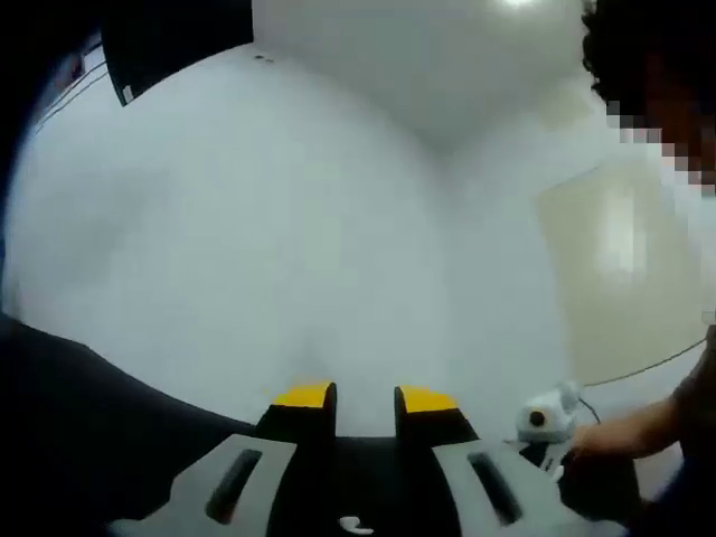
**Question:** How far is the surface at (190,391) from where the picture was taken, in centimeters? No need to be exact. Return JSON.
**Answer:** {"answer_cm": 40}

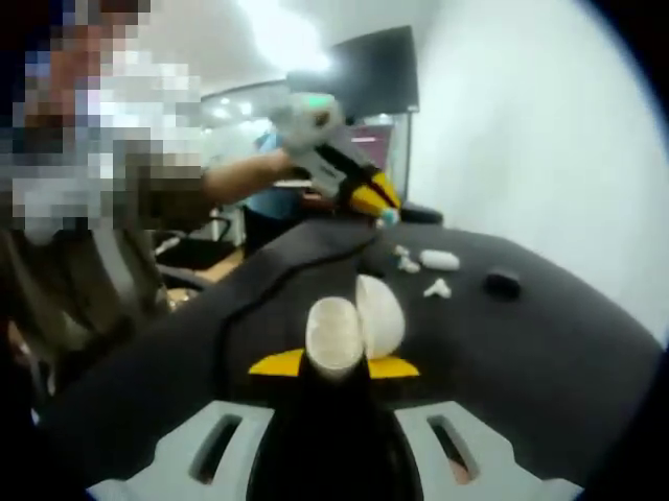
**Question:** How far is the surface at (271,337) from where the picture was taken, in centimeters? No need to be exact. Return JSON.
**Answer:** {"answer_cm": 15}

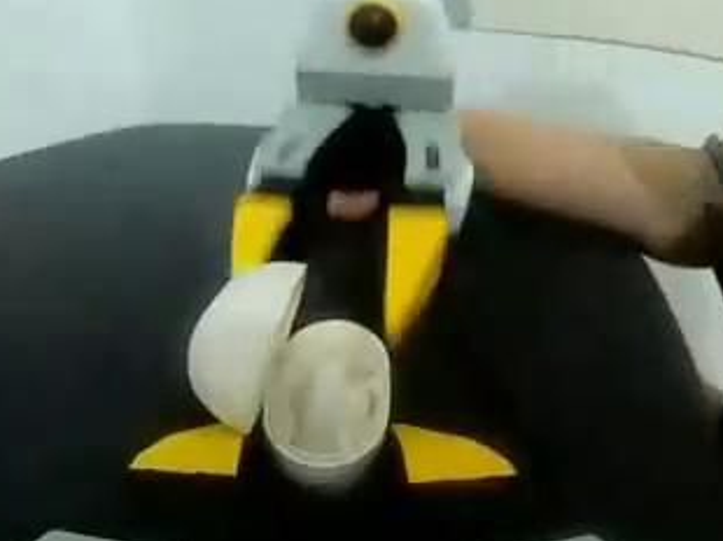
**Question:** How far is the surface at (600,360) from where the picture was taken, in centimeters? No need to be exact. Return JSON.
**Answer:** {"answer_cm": 18}

